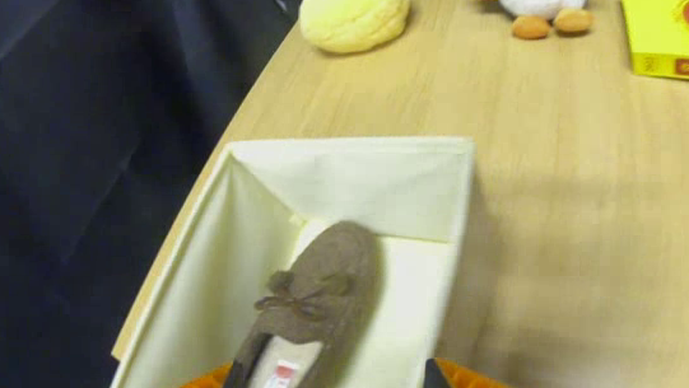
Find which of the spot at <69, 55> and the spot at <525, 238> lies farther from the camera. Use a full sentence. Of the spot at <69, 55> and the spot at <525, 238>, the one with the larger depth is the spot at <69, 55>.
Distance between the spot at <177, 75> and the wooden counter near <646, 235> please
Use a full sentence. A string stretched from the spot at <177, 75> to the wooden counter near <646, 235> would measure 1005 mm.
Order the wooden counter near <646, 235> and the spot at <195, 127> by distance to the camera: which is closest? Use a full sentence. Looking at the wooden counter near <646, 235> and the spot at <195, 127>, what sits nearer the lens is the wooden counter near <646, 235>.
